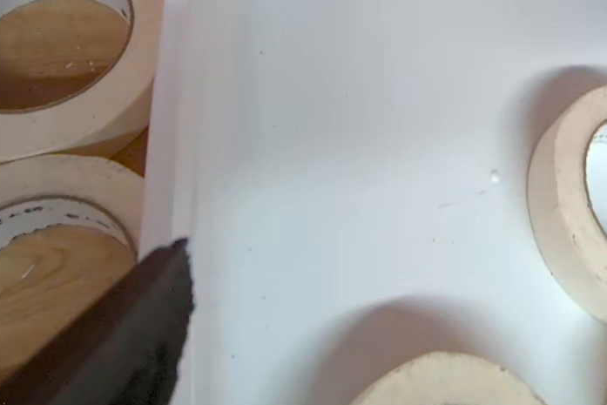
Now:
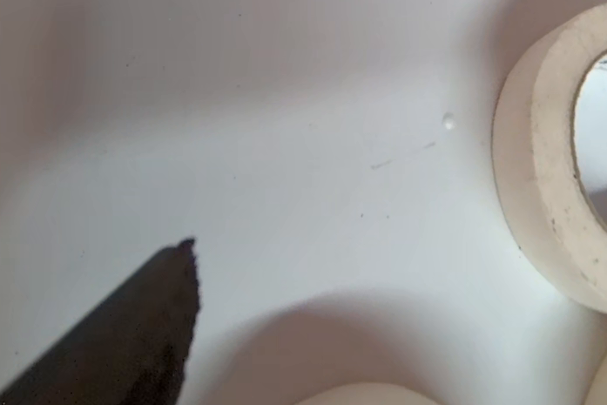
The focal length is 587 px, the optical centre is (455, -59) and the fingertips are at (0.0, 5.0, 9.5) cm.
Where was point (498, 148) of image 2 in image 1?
[532, 195]
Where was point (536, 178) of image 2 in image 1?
[559, 206]
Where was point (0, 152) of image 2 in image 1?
[211, 180]
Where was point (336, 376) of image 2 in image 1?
[418, 350]
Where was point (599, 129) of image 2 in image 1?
out of view
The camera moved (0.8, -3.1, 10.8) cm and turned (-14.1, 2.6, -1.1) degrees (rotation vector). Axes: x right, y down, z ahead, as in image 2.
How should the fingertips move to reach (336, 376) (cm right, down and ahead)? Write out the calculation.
Same point in image 1: (418, 350)
Lens distortion: small
With the camera's turn undone = (418, 350) rotated by (14.1, -2.6, 1.1) degrees = (392, 164)
Parallax in y = 164 − 376 = -212 px
Pixels from centre = 164 − (-59) = 223 px
Depth = (focal length × move down − pixels from centre × move ahead) / parallax = (587 × (-3.1) − 223 × 10.8) / (-212) = (-1819.7 − 2408.4) / (-212) = -4228.1 / (-212) = 19.9 cm
Right of the camera ≈ -4.1 cm
Down from the camera ≈ 13.8 cm
Offset = (right, down, depth) − fingertips = (-4.1, 13.8, 19.9) − (0.0, 5.0, 9.5) = (-4.1, 8.8, 10.4) cm
Is that point where the fingertips would close? no
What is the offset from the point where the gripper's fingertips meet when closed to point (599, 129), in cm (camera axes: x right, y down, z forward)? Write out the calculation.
Same point in image 1: out of view, so can't triangulate
Estimated depth ≈ 27.0 cm
Right of the camera ≈ 6.6 cm
Down from the camera ≈ 8.1 cm
Offset = (right, down, depth) − fingertips = (6.6, 8.1, 27.0) − (0.0, 5.0, 9.5) = (6.6, 3.1, 17.5) cm
Is that point where the fingertips would close? no
